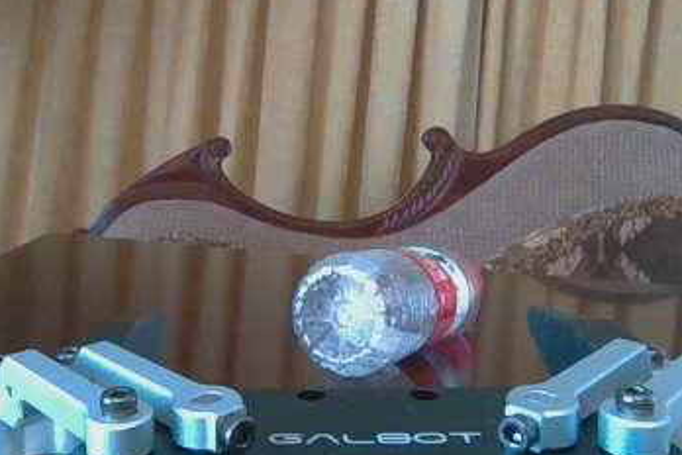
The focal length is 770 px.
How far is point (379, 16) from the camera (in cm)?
250.5
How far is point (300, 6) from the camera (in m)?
2.503
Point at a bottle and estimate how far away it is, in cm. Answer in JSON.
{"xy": [367, 308], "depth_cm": 39.8}
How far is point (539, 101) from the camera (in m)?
2.615
